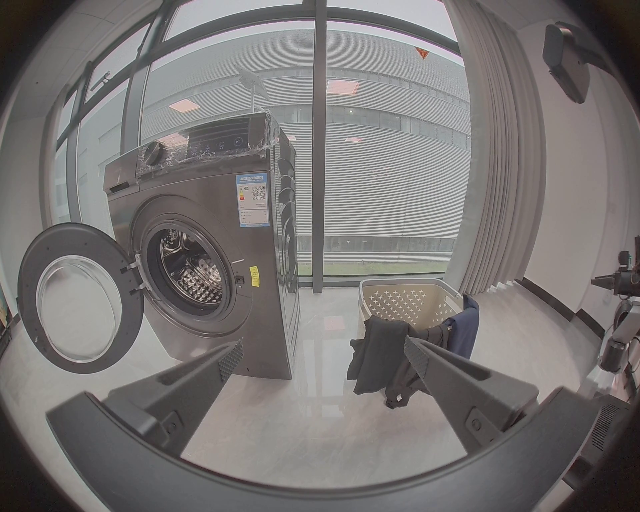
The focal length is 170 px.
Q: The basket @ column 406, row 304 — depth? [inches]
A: About 26.7 in.
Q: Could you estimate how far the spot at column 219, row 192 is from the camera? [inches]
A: 12.8 in from the camera.
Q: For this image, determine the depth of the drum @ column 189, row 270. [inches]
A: I'd say 25.7 in.
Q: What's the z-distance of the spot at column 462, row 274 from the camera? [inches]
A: Around 39.6 in.
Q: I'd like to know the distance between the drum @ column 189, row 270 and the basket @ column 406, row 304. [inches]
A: Approximately 37.6 in.
